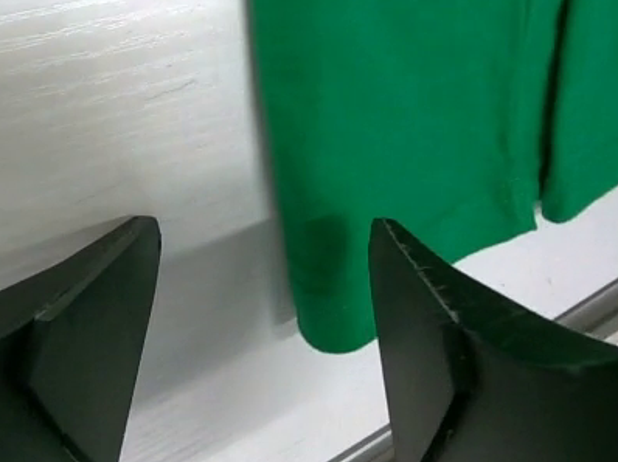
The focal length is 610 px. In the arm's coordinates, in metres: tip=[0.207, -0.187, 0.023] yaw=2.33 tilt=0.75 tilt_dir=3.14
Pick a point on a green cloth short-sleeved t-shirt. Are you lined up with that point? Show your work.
Green cloth short-sleeved t-shirt: at (418, 16)
Where the gripper would land if lowered straight down: (233, 210)
Gap right in the image ≈ 0.059 m
Gap up in the image ≈ 0.046 m
Image right, in the arm's axes = (cos(yaw), sin(yaw)) = (cos(2.33), sin(2.33)) = (-0.688, 0.725)
Image up, in the arm's axes = (-sin(yaw), cos(yaw)) = (-0.725, -0.688)
Move = gap right × image right + gap up × image up = 0.059 × (-0.688, 0.725) + 0.046 × (-0.725, -0.688) = (-0.074, 0.011) m
Goal = tip + move = (0.207, -0.187) + (-0.074, 0.011) = (0.133, -0.176) m
Distance to move = √((-0.074)² + 0.011²) = 0.075 m
Lined up (within 0.02 m)? 0.075 ≥ 0.02, so no
